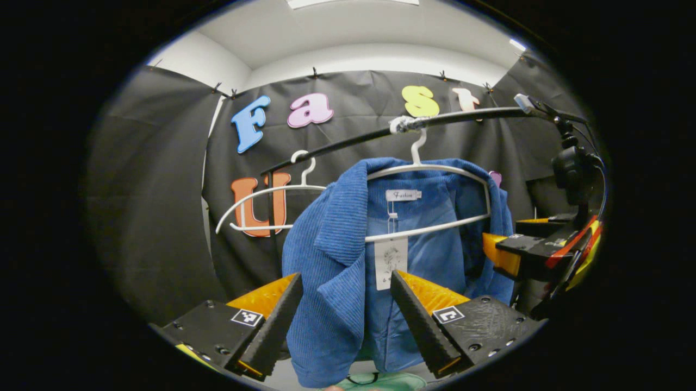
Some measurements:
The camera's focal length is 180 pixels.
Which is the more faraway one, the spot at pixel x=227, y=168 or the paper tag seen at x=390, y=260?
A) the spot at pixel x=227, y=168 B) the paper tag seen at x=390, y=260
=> A) the spot at pixel x=227, y=168
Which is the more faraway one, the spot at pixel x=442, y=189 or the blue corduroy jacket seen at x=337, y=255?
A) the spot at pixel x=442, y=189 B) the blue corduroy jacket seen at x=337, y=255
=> A) the spot at pixel x=442, y=189
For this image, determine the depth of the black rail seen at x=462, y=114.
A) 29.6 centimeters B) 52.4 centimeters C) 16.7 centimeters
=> C) 16.7 centimeters
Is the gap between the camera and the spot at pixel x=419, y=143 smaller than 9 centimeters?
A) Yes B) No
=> B) No
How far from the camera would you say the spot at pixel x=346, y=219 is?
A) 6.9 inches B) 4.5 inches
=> A) 6.9 inches
